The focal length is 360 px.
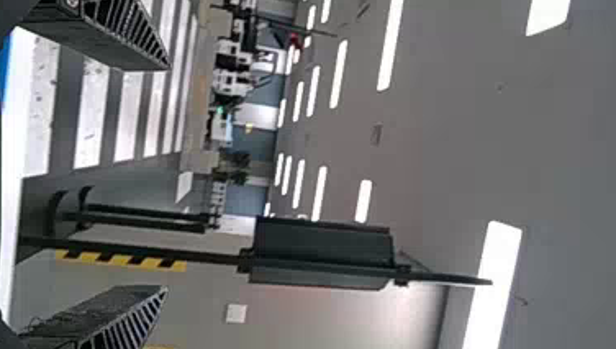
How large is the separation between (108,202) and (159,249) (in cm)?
178.5

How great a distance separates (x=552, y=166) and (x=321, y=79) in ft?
21.599

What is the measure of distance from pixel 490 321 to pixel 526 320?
287 mm

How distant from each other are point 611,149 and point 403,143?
2.152 meters

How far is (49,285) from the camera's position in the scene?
2082mm

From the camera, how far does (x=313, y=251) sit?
1.714 m

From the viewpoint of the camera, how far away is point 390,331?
253.7cm

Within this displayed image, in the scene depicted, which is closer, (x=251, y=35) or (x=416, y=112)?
(x=416, y=112)

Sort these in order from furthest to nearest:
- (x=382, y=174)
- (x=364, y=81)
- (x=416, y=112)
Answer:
(x=364, y=81) > (x=382, y=174) > (x=416, y=112)

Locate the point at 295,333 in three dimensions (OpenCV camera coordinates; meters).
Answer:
(-0.086, 1.091, 2.408)

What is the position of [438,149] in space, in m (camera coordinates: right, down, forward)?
(1.119, -0.212, 3.086)

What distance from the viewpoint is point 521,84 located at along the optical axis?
2.236 meters

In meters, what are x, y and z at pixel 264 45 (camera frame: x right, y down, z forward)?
(-1.393, -4.126, 11.279)

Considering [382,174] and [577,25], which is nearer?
[577,25]

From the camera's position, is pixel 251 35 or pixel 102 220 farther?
pixel 251 35

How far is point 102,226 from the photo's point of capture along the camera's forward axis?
255.5 cm

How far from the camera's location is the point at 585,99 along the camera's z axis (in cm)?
179.7

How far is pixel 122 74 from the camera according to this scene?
9.342ft

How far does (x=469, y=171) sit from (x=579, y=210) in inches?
35.73

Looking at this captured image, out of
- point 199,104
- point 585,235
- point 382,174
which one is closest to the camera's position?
point 585,235

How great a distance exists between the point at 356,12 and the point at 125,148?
184.17 inches

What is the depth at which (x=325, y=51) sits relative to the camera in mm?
8024

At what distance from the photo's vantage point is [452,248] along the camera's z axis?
267.6 centimetres
